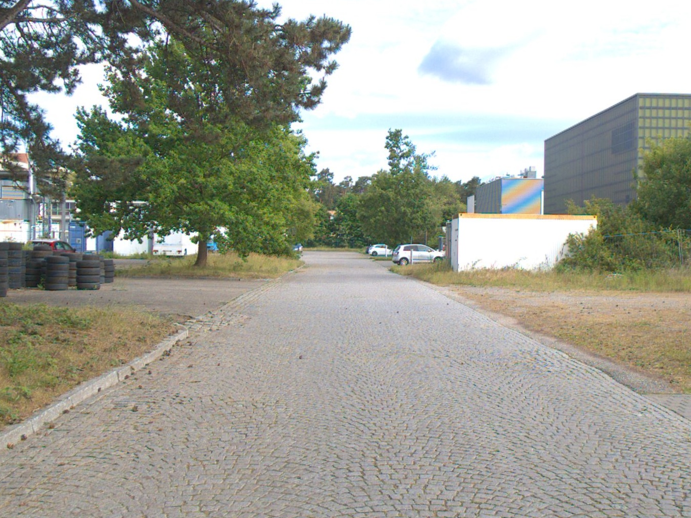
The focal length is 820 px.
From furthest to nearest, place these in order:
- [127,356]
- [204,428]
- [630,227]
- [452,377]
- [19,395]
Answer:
[630,227], [127,356], [452,377], [19,395], [204,428]

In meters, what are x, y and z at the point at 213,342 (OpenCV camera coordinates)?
(-2.03, 1.22, 12.64)

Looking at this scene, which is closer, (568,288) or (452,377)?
(452,377)

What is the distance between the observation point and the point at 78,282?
2653 cm

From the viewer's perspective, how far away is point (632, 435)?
6.83 metres

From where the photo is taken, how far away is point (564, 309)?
19947 millimetres

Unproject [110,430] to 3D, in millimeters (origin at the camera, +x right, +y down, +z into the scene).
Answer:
(-1957, 1361, 6916)

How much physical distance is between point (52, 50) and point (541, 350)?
494 inches

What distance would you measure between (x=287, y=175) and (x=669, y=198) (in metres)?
17.0

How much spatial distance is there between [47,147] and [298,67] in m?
5.77

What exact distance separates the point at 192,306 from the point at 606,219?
24.4 m

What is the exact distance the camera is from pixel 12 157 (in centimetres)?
1556

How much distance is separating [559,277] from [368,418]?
27162mm

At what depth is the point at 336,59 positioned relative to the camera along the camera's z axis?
1565 centimetres

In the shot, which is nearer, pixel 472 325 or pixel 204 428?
pixel 204 428

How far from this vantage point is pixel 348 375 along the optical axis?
972 cm

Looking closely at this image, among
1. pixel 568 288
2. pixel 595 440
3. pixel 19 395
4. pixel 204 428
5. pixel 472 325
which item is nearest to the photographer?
pixel 595 440

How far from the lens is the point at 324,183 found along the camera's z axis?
36824 mm

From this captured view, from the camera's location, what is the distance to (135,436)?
6.83 meters

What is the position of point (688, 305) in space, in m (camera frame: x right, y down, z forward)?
(8.56, 1.12, 20.40)

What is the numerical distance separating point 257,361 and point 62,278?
48.2ft

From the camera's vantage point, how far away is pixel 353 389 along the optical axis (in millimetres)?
8730

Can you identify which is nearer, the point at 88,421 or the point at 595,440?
the point at 595,440
